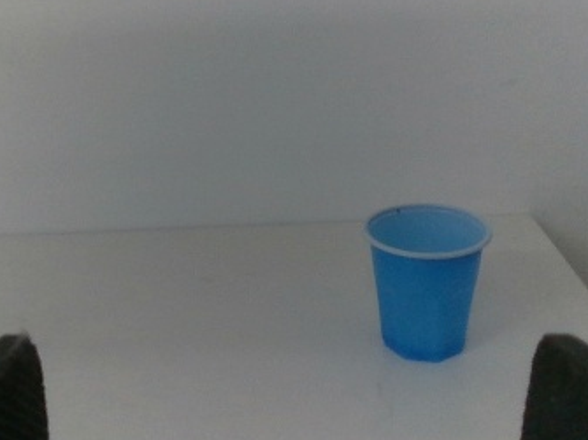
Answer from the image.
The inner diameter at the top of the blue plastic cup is 57 millimetres.
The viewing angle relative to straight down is 67 deg.
